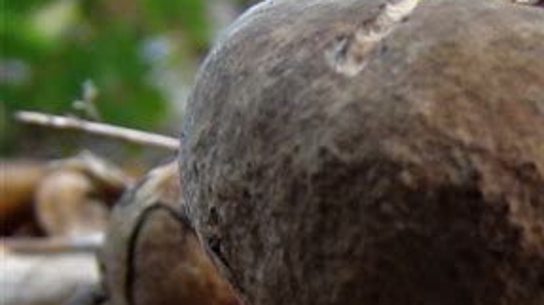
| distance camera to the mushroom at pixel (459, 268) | 0.202 metres |
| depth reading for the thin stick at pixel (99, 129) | 0.305 metres |
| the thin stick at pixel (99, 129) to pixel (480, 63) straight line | 0.125 metres |
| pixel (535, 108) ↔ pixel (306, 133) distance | 0.028 metres |
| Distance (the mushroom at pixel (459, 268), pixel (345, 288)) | 0.015 metres |
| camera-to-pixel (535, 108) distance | 0.199 metres |
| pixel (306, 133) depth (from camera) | 0.201 metres |
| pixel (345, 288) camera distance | 0.204 metres |
